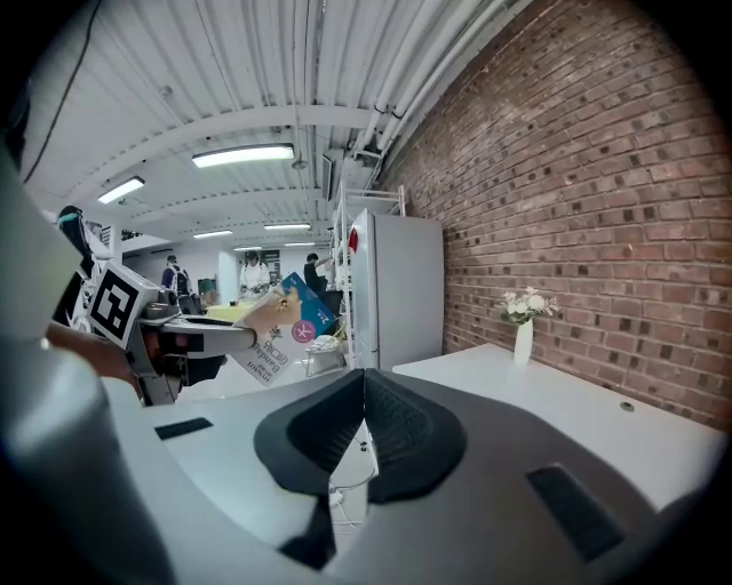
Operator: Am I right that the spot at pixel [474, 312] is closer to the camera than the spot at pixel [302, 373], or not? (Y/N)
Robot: Y.
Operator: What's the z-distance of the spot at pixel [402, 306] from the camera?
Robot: 41.2in.
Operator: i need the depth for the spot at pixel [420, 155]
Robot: 50.9in.
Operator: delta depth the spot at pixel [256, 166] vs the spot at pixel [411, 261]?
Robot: 42.8in.
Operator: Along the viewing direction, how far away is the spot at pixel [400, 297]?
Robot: 40.9in.
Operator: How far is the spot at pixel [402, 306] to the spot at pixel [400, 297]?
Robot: 2.3in.
